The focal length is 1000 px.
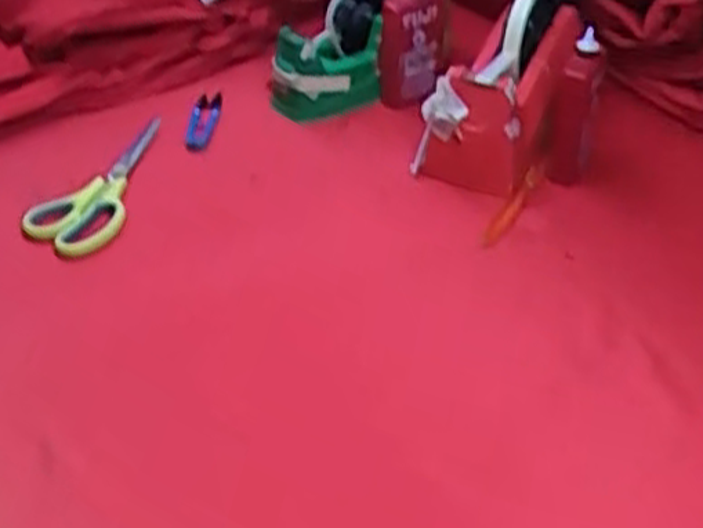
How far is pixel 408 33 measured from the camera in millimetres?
861

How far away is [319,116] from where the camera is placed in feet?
2.854

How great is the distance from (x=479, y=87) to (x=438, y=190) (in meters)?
0.101

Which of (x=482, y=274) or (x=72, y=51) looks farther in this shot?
(x=72, y=51)

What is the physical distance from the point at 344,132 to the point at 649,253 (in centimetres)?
30.2

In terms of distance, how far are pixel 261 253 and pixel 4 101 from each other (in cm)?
29.1

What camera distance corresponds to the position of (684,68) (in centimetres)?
86.1

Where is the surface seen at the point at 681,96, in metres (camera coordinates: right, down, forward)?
(0.285, -0.145, 0.860)

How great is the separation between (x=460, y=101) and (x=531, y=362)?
20.9 centimetres

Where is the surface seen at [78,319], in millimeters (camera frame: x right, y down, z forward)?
(-214, 44, 780)

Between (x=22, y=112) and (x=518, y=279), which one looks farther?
(x=22, y=112)

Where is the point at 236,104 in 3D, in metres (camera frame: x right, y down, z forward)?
(-0.105, -0.146, 0.915)

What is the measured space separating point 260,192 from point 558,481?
1.072ft

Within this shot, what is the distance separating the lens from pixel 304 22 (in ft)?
3.151

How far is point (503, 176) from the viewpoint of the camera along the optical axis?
2.621ft

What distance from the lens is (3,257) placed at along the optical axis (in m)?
0.801

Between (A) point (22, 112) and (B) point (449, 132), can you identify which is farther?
(A) point (22, 112)

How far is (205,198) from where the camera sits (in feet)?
2.650

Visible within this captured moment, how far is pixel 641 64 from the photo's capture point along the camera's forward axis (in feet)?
2.964

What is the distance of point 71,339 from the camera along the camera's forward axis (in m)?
0.780

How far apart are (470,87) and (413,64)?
142mm
